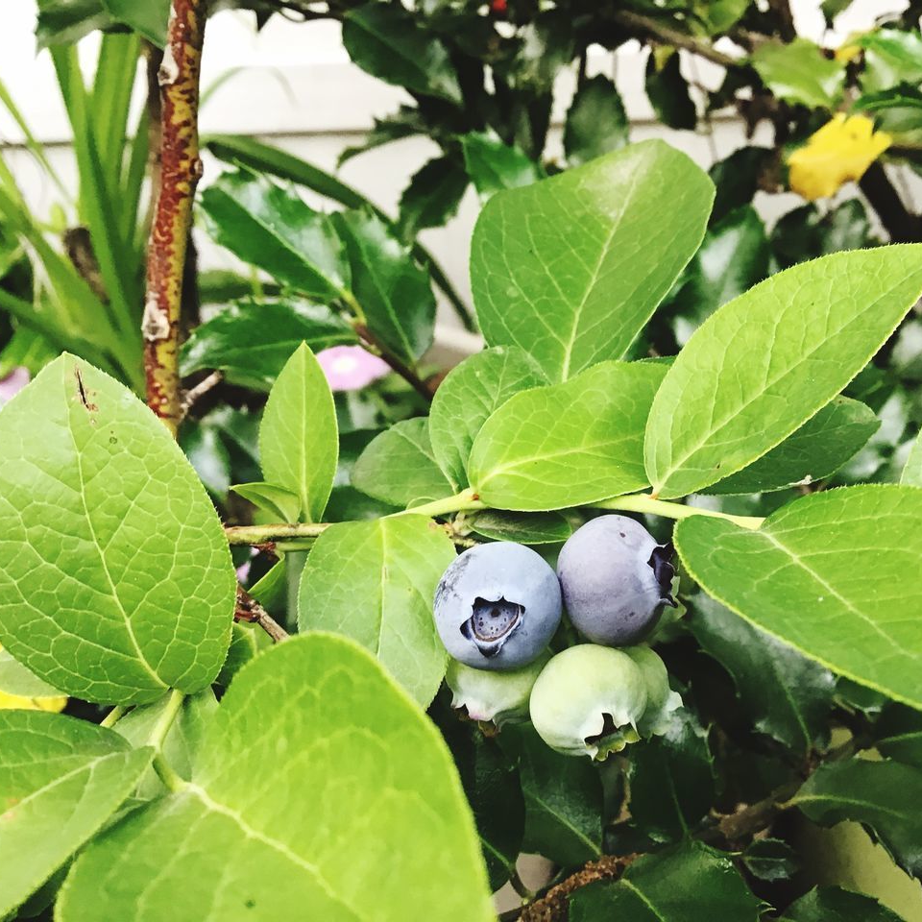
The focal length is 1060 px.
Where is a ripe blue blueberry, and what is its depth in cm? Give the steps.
Location: (497, 606)
Opposite edges: (459, 659), (536, 552)
Size in the image = √((536 - 459)² + (659 - 552)²) = 132 px
Actual size ≈ 1.6 cm
Distance = focal length · actual size / size in the image = 1060 · 1.6 / 132 = 12.8 cm
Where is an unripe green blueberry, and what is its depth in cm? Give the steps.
Location: (589, 701)
Opposite edges: (534, 725), (643, 676)
Size in the image = √((643 - 534)² + (725 - 676)²) = 120 px
Actual size ≈ 1.5 cm
Distance = focal length · actual size / size in the image = 1060 · 1.5 / 120 = 13.2 cm
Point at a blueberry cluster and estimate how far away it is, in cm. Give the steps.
Location: (526, 621)
Opposite edges: (435, 616), (659, 658)
Size in the image = √((659 - 435)² + (658 - 616)²) = 228 px
Actual size ≈ 2.8 cm
Distance = focal length · actual size / size in the image = 1060 · 2.8 / 228 = 13.0 cm
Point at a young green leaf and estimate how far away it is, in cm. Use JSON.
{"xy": [887, 600], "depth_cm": 10.6}
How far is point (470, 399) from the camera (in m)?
0.154
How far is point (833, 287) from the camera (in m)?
0.125
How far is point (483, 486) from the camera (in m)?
0.143
